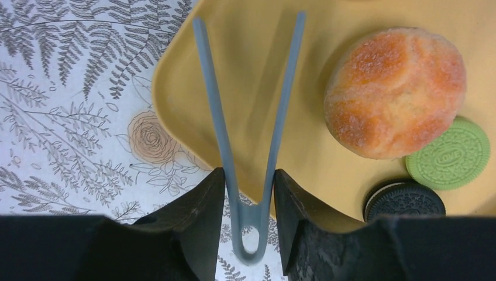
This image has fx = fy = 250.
Treated as a south-up map, would the orange bun lie to the north of the green cookie? no
If the picture loses rows of pixels from its bottom, does the green cookie outlast the orange bun? no
Does a rightward nudge carry the orange bun away from the centre or toward the centre of the image? away from the centre
A puck slides from the orange bun horizontally toward the right border of the image. Will it go over the image's central vertical line? no
